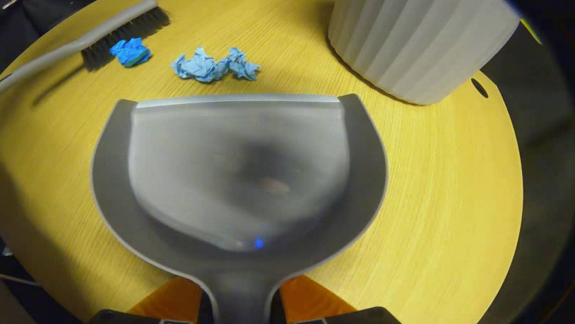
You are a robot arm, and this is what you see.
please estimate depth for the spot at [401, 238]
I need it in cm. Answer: around 18.9 cm
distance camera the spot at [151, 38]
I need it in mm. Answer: around 222 mm
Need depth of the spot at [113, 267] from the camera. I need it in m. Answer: around 0.130 m
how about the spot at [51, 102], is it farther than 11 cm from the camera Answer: yes
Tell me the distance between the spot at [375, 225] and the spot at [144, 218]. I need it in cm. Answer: around 19.1 cm
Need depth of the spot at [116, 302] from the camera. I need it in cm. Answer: around 11.7 cm
